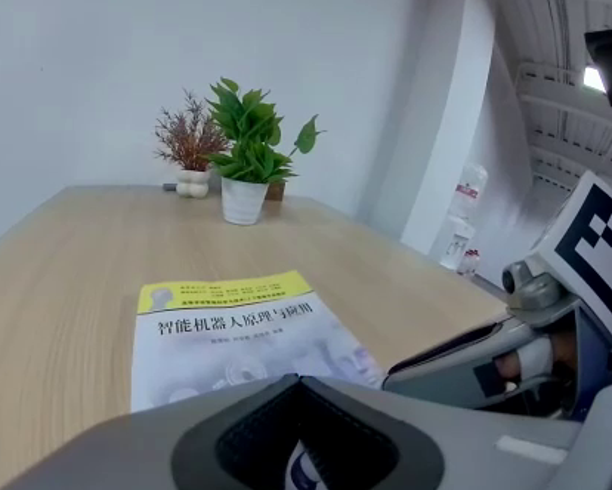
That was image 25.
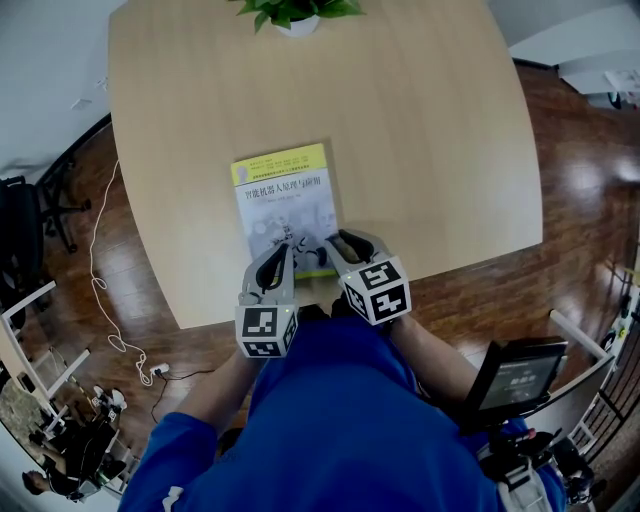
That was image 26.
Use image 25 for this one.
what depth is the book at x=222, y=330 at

It's 17.7 cm away.

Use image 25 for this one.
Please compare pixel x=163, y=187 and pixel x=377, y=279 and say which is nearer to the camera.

Pixel x=377, y=279, by the look of it.

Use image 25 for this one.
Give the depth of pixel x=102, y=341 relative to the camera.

Depth: 13.9 cm.

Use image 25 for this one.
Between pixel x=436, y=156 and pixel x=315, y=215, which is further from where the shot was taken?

Pixel x=436, y=156.

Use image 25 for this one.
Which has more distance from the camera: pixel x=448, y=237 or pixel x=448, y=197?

Probably pixel x=448, y=237.

